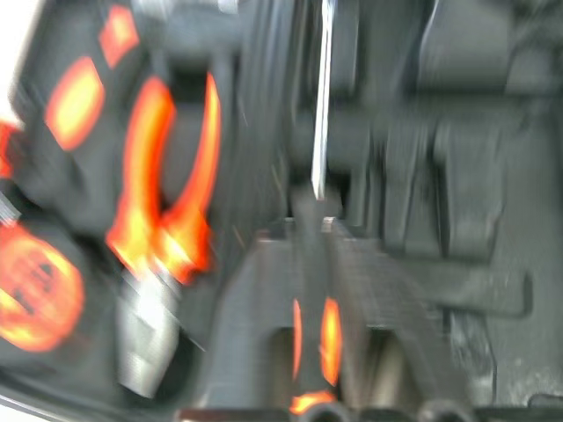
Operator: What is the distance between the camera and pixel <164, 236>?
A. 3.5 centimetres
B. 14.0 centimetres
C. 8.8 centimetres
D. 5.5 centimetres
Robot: B
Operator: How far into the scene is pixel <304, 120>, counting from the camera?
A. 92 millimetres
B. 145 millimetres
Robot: B
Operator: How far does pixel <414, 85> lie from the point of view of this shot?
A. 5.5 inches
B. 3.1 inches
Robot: A
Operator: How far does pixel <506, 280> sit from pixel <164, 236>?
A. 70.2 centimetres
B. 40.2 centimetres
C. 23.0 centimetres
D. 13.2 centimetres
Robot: D
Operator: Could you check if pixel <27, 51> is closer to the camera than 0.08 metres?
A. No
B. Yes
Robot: A
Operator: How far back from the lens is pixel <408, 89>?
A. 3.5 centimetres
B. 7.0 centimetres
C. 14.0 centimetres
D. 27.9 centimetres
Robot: C
